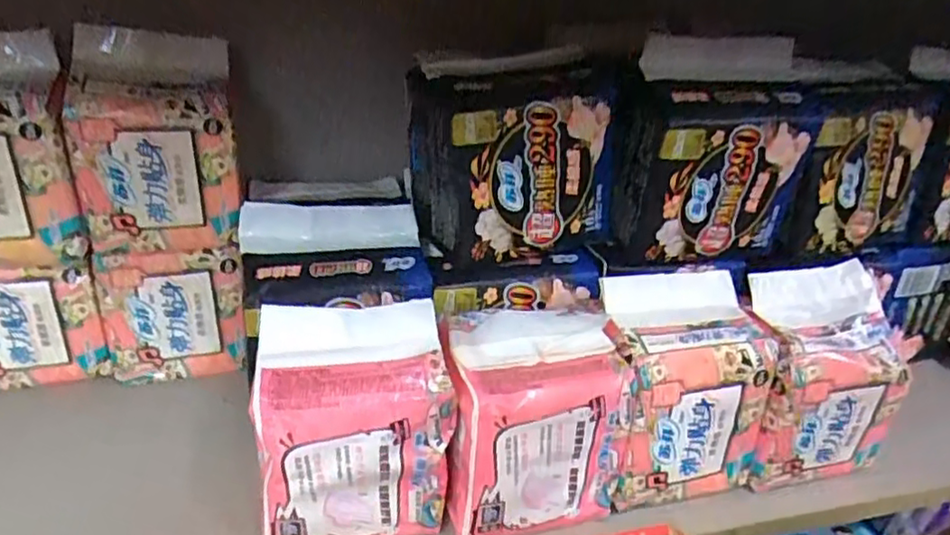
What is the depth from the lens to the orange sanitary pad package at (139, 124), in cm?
44.0
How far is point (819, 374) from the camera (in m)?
0.40
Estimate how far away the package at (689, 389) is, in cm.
41.4
